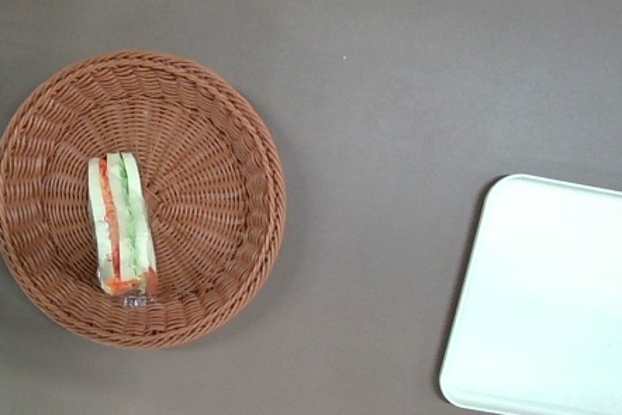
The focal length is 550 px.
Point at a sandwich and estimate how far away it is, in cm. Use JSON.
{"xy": [123, 224], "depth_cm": 50.7}
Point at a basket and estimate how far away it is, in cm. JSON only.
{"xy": [210, 200], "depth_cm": 57.5}
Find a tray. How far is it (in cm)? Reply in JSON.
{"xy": [567, 308], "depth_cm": 59.9}
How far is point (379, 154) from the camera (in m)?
0.578
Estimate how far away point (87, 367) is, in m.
0.630
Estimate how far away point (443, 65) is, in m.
0.560
